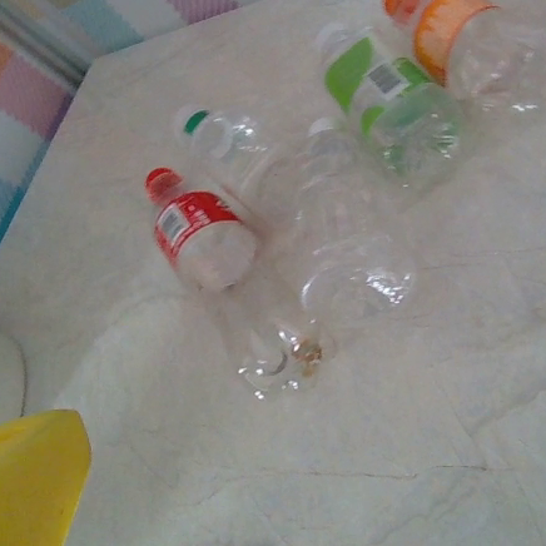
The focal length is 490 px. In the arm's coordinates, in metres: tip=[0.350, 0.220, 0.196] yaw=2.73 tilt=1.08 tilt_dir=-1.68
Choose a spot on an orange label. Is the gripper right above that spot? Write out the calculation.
Orange label: pixel (458, 4)
Where the gripper would land: (517, 495)
Offset right in the image ≈ 0.031 m (measured parallel to the ground, though from here the point appears left of the landing spot)
Offset up in the image ≈ 0.267 m
Image right, in the arm's axes = (cos(yaw), sin(yaw)) = (cos(2.73), sin(2.73)) = (-0.916, 0.400)
Image up, in the arm's axes = (-sin(yaw), cos(yaw)) = (-0.400, -0.916)
Move = offset right · image right + offset up · image up = 0.031 · (-0.916, 0.400) + 0.267 · (-0.400, -0.916) = (-0.135, -0.232) m
New position = tip + move = (0.350, 0.220) + (-0.135, -0.232) = (0.215, -0.012) m
Distance to move = √((-0.135)² + (-0.232)²) = 0.268 m
Lined up (within 0.02 m)? 0.268 ≥ 0.02, so no
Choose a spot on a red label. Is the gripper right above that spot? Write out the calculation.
Red label: pixel (194, 211)
Where the gripper would land: (517, 495)
Offset right in the image ≈ -0.173 m
Offset up in the image ≈ 0.184 m
Image right, in the arm's axes = (cos(yaw), sin(yaw)) = (cos(2.73), sin(2.73)) = (-0.916, 0.400)
Image up, in the arm's axes = (-sin(yaw), cos(yaw)) = (-0.400, -0.916)
Move = offset right · image right + offset up · image up = -0.173 · (-0.916, 0.400) + 0.184 · (-0.400, -0.916) = (0.085, -0.238) m
New position = tip + move = (0.350, 0.220) + (0.085, -0.238) = (0.435, -0.018) m
Distance to move = √(0.085² + (-0.238)²) = 0.253 m
Lined up (within 0.02 m)? 0.253 ≥ 0.02, so no
